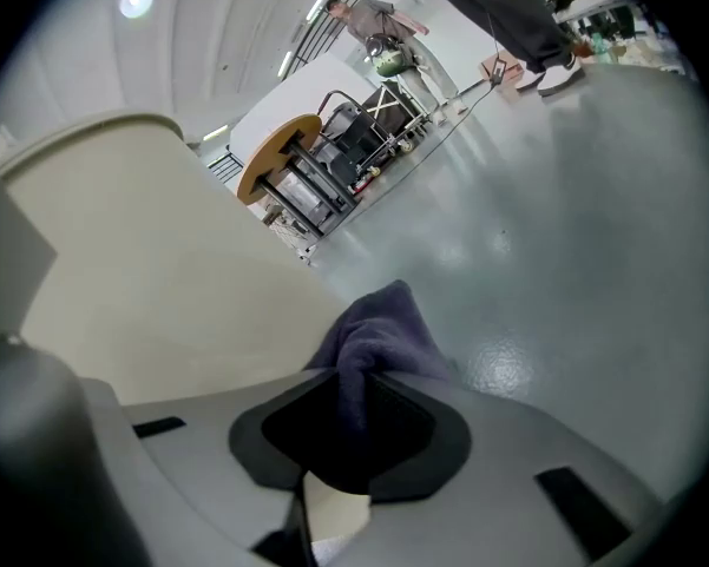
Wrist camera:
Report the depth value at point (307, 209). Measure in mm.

2479 millimetres

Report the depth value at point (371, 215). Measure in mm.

786 millimetres

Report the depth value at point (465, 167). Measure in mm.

405 millimetres

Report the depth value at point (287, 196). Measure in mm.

2409 millimetres

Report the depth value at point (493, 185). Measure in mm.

271 millimetres

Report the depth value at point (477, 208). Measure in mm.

275 millimetres

